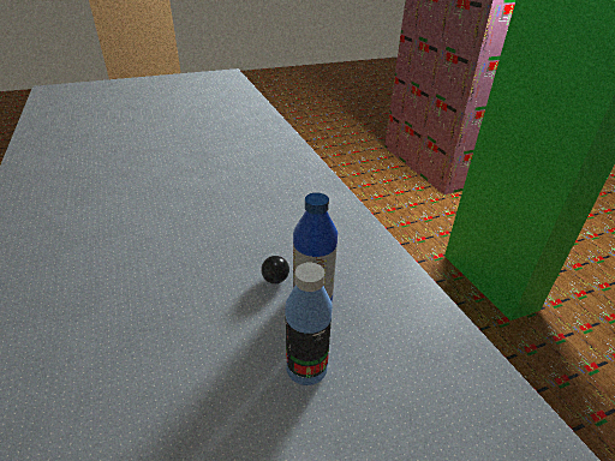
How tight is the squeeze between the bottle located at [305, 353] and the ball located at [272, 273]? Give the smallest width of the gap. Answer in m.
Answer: 0.116
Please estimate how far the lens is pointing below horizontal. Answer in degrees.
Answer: 36
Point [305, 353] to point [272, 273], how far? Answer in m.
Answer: 0.172
